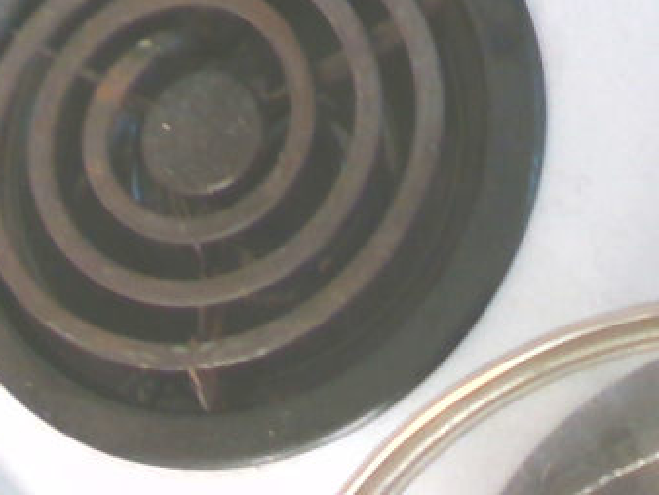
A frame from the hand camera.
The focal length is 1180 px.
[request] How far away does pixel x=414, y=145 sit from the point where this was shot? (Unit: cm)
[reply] around 31.2 cm
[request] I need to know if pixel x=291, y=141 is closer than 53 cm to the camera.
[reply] yes
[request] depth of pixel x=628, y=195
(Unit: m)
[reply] around 0.301 m
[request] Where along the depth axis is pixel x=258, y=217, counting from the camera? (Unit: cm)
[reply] around 32.1 cm
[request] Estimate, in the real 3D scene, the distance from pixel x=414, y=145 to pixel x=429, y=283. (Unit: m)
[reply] around 0.037 m
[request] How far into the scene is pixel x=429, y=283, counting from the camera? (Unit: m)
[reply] around 0.307 m
